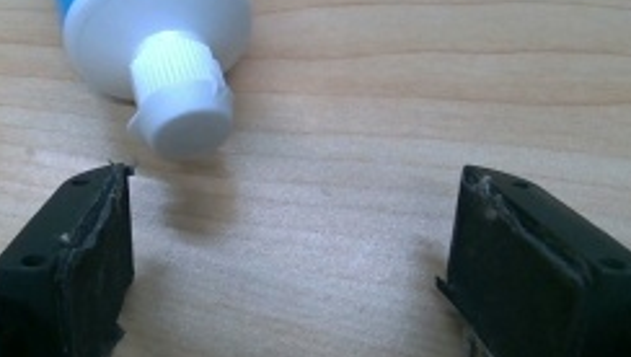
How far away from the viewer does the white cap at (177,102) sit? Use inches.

Approximately 3.6 in

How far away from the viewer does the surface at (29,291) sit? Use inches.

Approximately 2.4 in

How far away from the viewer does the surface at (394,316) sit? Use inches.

Approximately 4.2 in

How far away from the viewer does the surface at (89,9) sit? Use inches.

Approximately 3.7 in

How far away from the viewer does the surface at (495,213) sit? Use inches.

Approximately 3.3 in

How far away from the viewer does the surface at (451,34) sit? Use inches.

Approximately 5.6 in

